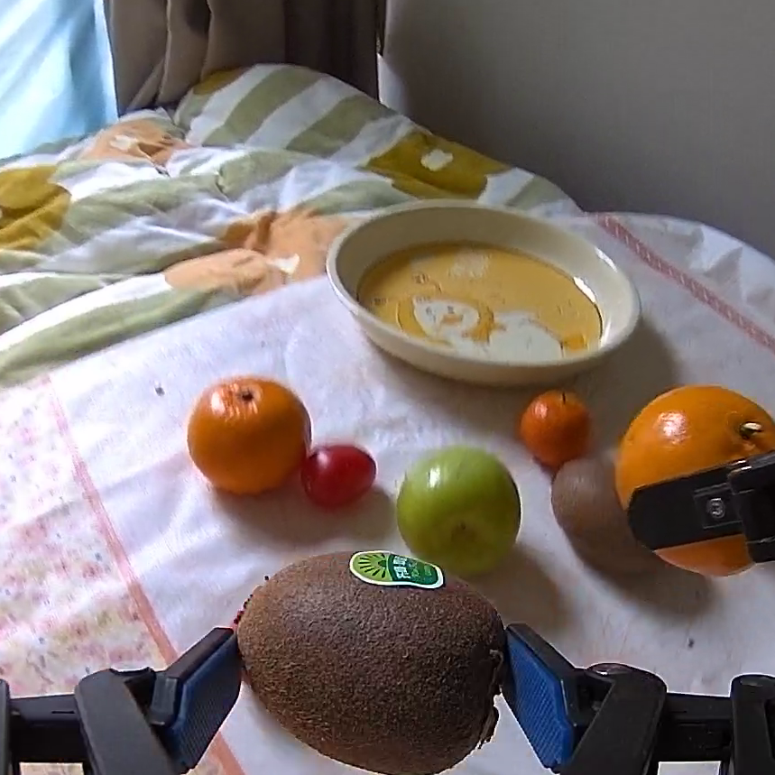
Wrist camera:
If the camera were focused on the brown kiwi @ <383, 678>, would switching to the orange @ <248, 429> mean focusing farther away?
Answer: yes
A robot must accept the correct claim about distance to the camera. Which does it accept: the brown kiwi is nearer or the orange @ <248, 429> is nearer?
Answer: the brown kiwi is nearer
If the two objects switched spots, which would shift left in the camera's view, the orange @ <248, 429> or the brown kiwi?
Answer: the brown kiwi
Assuming grippers parked at each side edge of the image and the closer one picks things up, will the right gripper pick up the orange @ <248, 429>?
Answer: no
If the photo is rotated 90 degrees clockwise, which ends up farther right: the brown kiwi or the orange @ <248, 429>?
Answer: the orange
